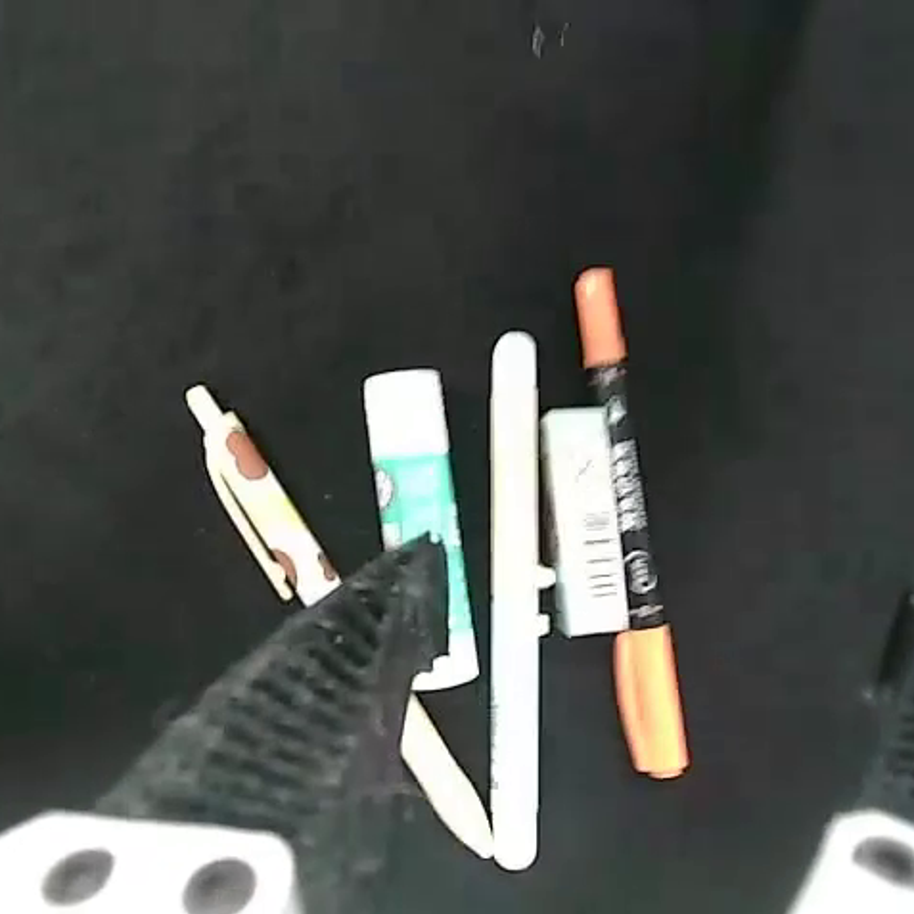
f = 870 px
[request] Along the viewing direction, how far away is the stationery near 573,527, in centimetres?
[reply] 23 centimetres from the camera.
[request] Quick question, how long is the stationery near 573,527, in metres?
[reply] Best guess, 0.06 metres.
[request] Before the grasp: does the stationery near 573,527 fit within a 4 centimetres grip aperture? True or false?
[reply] true
